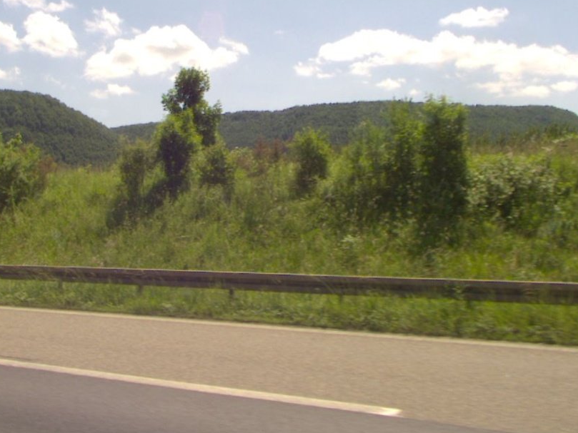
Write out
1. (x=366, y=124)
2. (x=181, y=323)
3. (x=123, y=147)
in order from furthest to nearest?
(x=123, y=147) → (x=366, y=124) → (x=181, y=323)

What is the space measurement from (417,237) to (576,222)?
9.59ft

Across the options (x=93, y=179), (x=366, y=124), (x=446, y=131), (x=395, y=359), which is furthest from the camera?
(x=93, y=179)

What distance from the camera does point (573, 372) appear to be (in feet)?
27.1

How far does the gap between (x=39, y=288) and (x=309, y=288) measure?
5.80 metres

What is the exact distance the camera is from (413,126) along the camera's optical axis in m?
17.2

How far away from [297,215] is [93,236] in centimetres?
561

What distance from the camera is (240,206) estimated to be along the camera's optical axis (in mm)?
18100

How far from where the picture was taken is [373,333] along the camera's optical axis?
1096 cm

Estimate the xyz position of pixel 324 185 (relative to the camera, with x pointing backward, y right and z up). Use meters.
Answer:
(-17.78, 0.81, 0.74)

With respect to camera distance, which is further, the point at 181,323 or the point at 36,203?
the point at 36,203

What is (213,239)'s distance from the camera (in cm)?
1676

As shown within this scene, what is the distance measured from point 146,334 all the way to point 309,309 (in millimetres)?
2878

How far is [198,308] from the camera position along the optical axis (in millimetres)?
12387

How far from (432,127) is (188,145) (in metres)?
7.37

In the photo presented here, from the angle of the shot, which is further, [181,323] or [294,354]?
[181,323]

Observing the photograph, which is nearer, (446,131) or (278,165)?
(446,131)

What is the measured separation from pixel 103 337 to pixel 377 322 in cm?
420

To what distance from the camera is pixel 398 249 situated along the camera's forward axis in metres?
15.2

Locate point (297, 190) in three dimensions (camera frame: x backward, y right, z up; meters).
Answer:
(-18.62, 0.17, 0.65)

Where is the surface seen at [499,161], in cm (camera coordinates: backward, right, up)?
(-1654, 452, 116)

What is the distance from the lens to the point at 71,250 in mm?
17559

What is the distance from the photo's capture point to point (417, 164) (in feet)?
54.4
